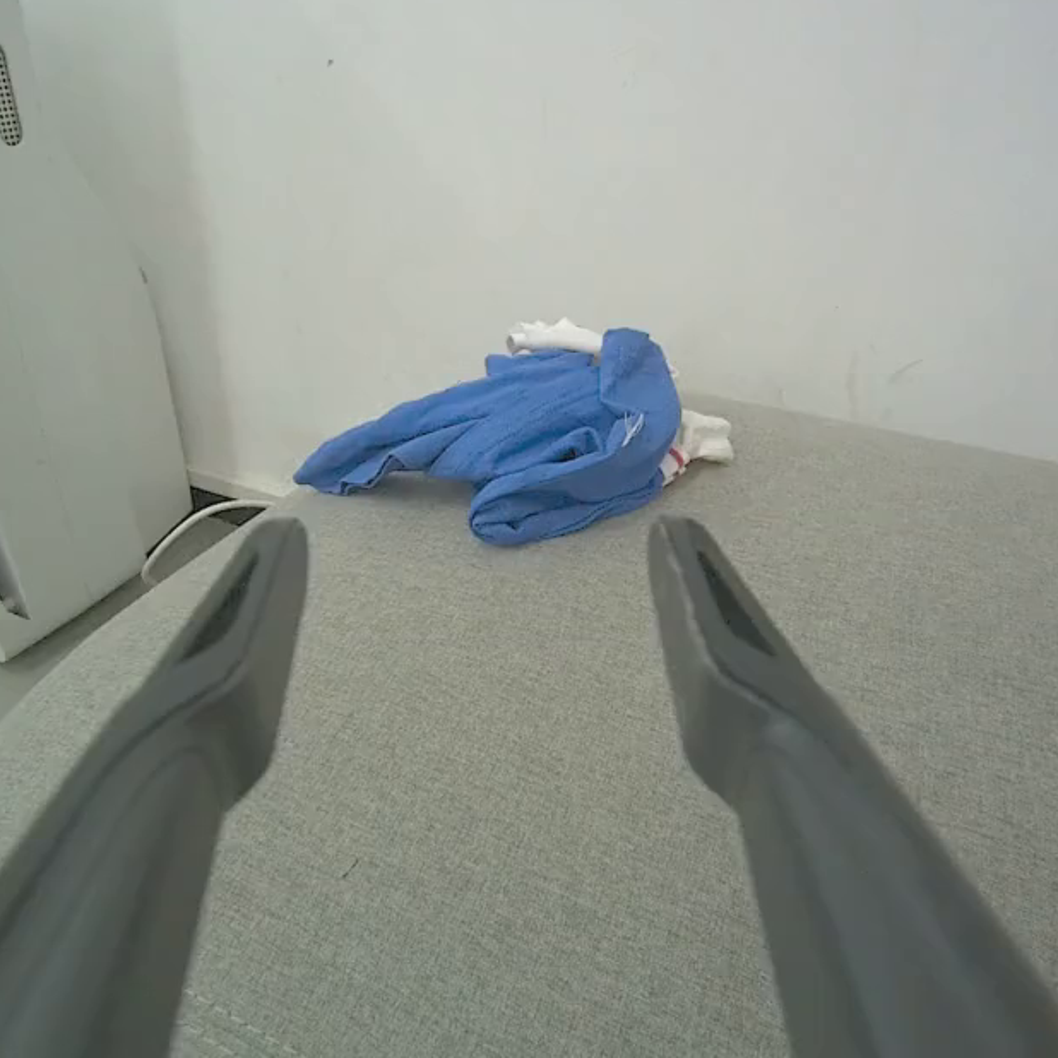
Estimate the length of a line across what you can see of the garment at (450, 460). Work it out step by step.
Actual span ≈ 21.4 cm
Opposite edges: (320, 489), (679, 411)
Span in the image = sqrt((679 - 320)^2 + (489 - 411)^2) = 367 px
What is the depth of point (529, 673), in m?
0.339
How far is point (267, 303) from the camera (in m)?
0.993
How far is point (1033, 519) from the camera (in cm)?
43.0
